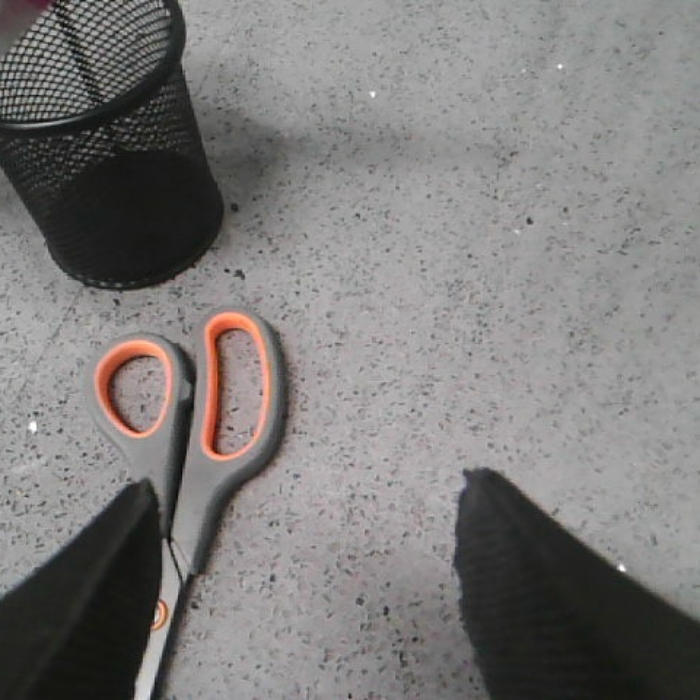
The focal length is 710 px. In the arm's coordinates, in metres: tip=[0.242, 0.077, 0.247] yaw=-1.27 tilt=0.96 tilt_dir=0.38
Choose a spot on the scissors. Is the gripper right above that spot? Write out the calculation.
Scissors: pixel (194, 477)
Going straight down, the gripper lands at: (370, 670)
Error right in the picture ≈ -0.058 m
Error up in the picture ≈ 0.064 m
Picture right, in the arm's axes = (cos(yaw), sin(yaw)) = (cos(-1.27), sin(-1.27)) = (0.296, -0.955)
Picture up, in the arm's axes = (-sin(yaw), cos(yaw)) = (0.955, 0.296)
Move = error right · picture right + error up · picture up = -0.058 · (0.296, -0.955) + 0.064 · (0.955, 0.296) = (0.044, 0.074) m
Goal = tip + move = (0.242, 0.077) + (0.044, 0.074) = (0.286, 0.151) m
Length of the move = √(0.044² + 0.074²) = 0.086 m
Lined up (within 0.02 m)? 0.086 ≥ 0.02, so no
